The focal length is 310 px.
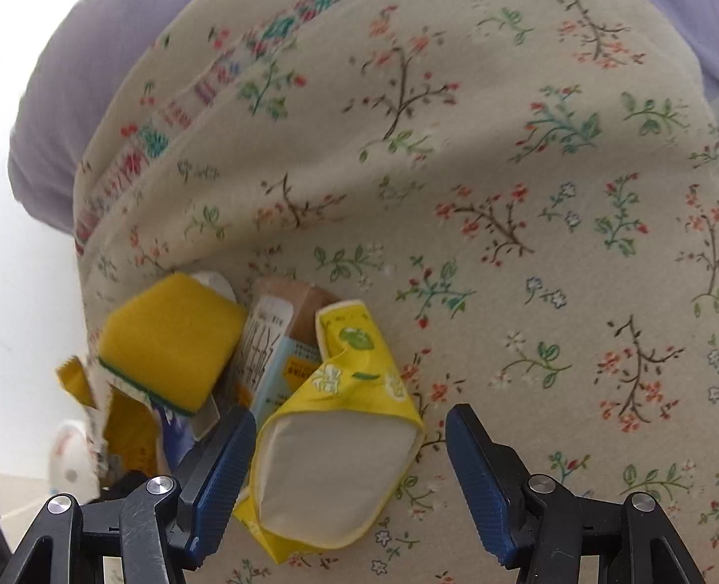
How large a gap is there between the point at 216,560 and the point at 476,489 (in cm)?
27.2

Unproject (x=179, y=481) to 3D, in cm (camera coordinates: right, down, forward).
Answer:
(-4.8, 5.0, 6.5)

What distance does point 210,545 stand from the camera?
0.190 ft

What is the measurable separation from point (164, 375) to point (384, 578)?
0.186 meters

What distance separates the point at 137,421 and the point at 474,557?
254mm

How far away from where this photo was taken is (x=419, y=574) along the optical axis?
0.462ft

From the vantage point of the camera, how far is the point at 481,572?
128 mm

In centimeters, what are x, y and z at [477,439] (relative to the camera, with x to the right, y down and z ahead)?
(3.7, 4.5, 8.6)

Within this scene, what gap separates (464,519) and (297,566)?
131 millimetres

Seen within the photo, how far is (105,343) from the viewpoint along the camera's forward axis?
0.120 meters

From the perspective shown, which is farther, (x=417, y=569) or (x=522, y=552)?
(x=417, y=569)

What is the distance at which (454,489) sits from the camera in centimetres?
15.4

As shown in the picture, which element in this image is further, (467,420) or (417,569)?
(417,569)

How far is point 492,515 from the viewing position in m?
0.065

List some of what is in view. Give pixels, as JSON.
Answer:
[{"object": "yellow sponge", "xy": [172, 339]}]

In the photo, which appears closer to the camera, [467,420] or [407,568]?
[467,420]

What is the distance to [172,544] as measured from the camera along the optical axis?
4.8 centimetres

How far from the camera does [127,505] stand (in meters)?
0.050
